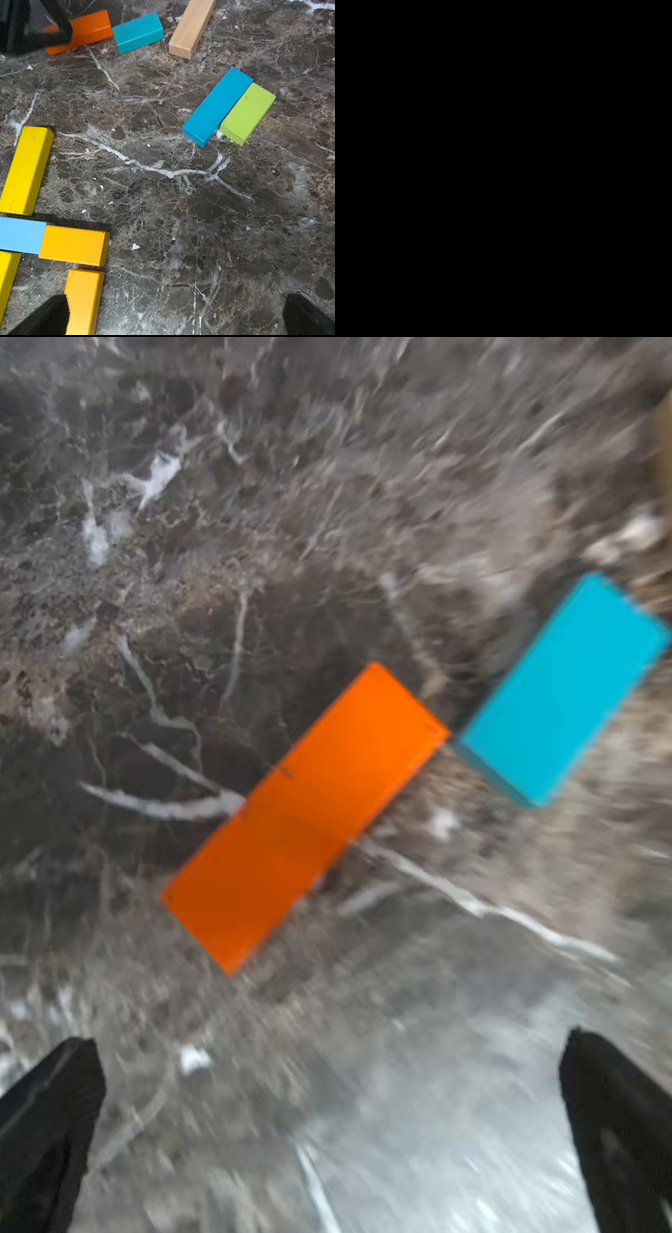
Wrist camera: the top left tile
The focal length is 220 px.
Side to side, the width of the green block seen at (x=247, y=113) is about 1.2 inches.
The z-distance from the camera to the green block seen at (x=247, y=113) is 9.0 inches.
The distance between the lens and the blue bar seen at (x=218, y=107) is 9.2 inches.
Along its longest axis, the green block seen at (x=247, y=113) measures 2.5 inches.
